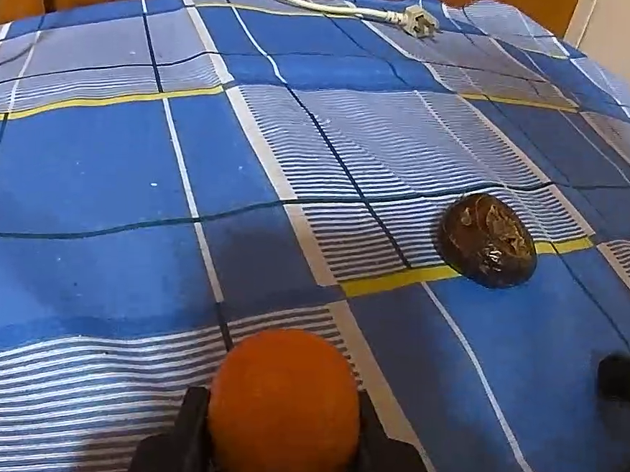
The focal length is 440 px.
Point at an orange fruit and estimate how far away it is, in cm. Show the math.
Position in the image: (283, 394)
Endpoints: (208, 412), (358, 412)
Size in the image = 358 - 208 = 150 px
Physical size: about 3.4 cm
Distance from the camera = focal length * physical size / size in the image = 440 * 3.4 / 150 = 10.0 cm
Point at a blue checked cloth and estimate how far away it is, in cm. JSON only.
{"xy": [163, 179], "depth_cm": 18.8}
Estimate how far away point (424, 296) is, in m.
0.163
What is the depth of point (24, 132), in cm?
20.0
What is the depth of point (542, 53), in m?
0.445
